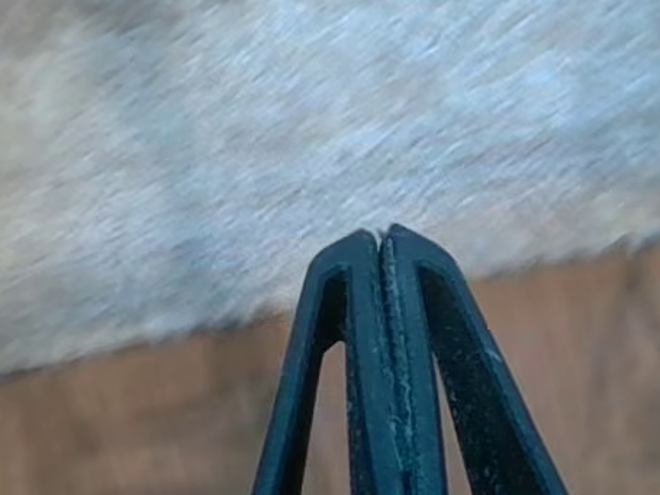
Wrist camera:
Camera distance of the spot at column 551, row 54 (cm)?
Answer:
Roughly 28.6 cm.
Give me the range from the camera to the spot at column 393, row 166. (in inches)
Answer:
Roughly 12.1 in.
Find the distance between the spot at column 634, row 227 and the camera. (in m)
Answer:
Roughly 0.296 m.
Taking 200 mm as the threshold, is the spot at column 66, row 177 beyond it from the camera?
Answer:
Yes.
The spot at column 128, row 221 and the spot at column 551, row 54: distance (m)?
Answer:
Roughly 0.154 m.
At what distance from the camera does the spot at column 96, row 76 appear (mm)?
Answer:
Roughly 321 mm.
